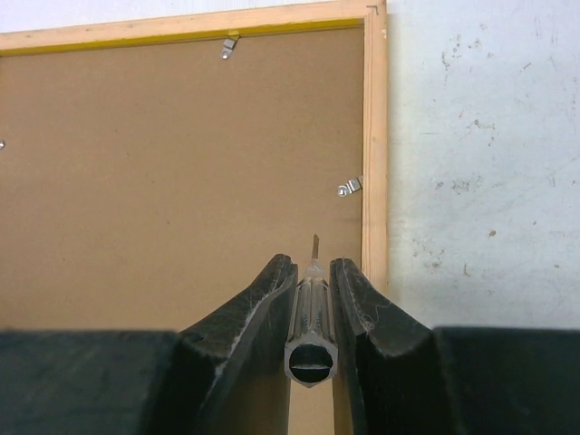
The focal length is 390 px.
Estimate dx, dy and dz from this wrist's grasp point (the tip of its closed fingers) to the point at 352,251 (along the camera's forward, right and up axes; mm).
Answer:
(105, 32, -4)

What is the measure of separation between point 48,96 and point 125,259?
0.502 feet

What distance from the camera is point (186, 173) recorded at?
290 millimetres

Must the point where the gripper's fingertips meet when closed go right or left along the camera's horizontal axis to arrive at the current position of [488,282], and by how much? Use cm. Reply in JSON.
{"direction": "right", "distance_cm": 11.6}

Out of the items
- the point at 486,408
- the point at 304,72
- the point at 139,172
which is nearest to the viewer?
the point at 486,408

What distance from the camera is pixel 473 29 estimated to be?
0.848 feet

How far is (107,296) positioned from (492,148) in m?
0.287

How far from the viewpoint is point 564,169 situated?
0.765ft

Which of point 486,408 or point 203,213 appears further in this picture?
point 203,213

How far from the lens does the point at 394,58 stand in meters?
0.270

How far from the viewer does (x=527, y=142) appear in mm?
241

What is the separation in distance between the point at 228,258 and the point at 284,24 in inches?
6.66

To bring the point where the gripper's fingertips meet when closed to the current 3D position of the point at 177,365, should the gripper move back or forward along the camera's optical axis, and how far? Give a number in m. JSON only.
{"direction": "back", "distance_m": 0.114}

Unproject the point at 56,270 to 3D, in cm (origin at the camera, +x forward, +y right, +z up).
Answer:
(30.7, -17.4, -4.0)

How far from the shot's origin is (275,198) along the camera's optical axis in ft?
0.889

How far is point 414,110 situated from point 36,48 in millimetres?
304

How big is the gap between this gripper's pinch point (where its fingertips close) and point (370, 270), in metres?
0.104

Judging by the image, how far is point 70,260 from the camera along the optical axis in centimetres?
30.5

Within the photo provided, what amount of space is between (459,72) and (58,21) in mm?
332

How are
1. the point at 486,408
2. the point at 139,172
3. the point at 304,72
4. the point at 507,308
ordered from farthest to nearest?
the point at 139,172
the point at 304,72
the point at 507,308
the point at 486,408

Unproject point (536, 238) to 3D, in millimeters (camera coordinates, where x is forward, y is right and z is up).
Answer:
(233, 154, -13)

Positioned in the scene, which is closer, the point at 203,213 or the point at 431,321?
the point at 431,321

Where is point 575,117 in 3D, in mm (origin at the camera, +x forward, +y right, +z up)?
(235, 182, 64)

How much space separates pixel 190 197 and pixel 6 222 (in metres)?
0.157

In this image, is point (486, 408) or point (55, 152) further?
point (55, 152)

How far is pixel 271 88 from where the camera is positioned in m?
0.282

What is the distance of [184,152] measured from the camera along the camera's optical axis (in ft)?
0.960
